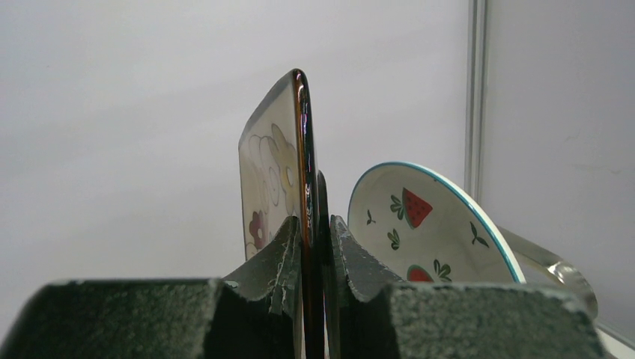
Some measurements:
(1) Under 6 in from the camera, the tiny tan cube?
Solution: not in this picture
